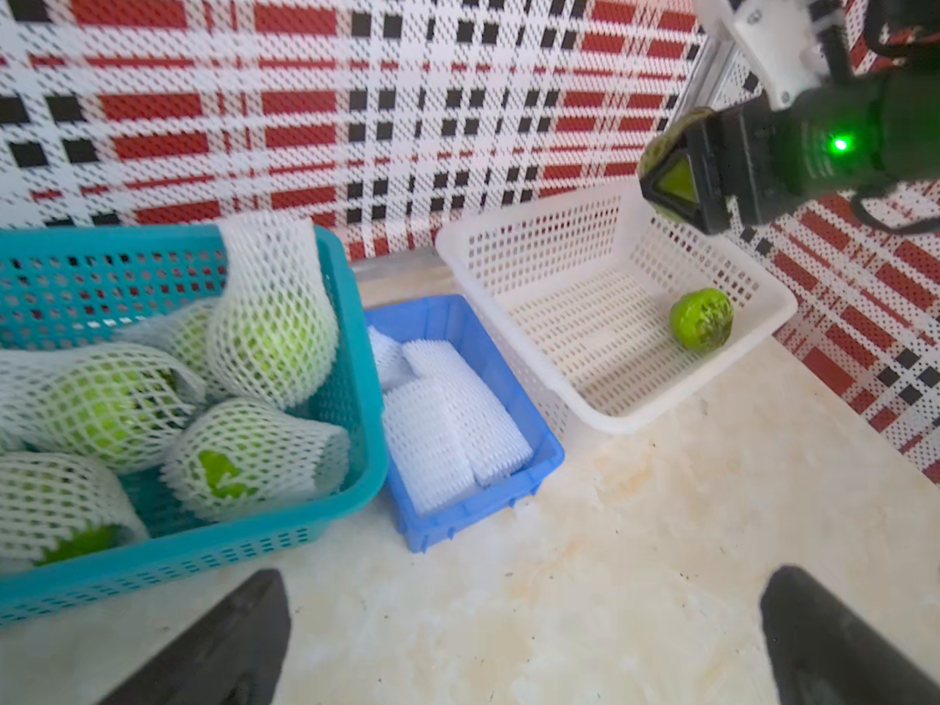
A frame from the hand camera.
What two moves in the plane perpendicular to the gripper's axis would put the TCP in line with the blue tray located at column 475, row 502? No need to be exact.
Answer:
Left 1 in; down 7 in
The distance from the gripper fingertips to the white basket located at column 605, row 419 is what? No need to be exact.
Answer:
Approx. 11 in
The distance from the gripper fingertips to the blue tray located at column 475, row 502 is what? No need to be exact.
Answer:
Approx. 11 in
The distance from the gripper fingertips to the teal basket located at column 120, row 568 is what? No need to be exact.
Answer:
Approx. 10 in
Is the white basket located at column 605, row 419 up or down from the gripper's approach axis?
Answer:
Down
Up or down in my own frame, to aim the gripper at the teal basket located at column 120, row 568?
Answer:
Down
